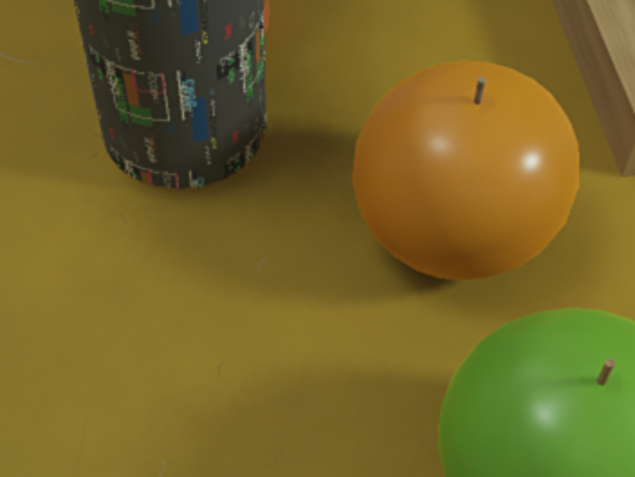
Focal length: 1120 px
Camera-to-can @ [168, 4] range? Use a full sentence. Measured from the camera, the can @ [168, 4] is 354 mm away.
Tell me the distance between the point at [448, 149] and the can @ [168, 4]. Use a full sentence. The vector from the point at [448, 149] to the can @ [168, 4] has a length of 99 mm.
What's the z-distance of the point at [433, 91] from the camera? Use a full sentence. The distance from the camera to the point at [433, 91] is 375 mm.
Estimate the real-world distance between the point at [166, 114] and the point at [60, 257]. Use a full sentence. Measured point to point, the point at [166, 114] and the point at [60, 257] are 70 mm apart.
